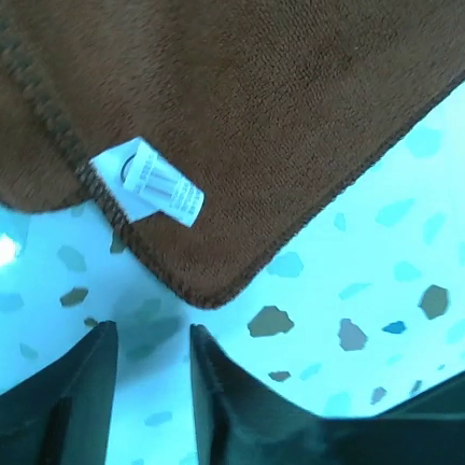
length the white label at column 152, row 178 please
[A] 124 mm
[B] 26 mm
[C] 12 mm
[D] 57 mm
B
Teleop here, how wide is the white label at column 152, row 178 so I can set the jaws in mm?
13 mm.
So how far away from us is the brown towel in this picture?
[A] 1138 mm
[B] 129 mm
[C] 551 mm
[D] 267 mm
B
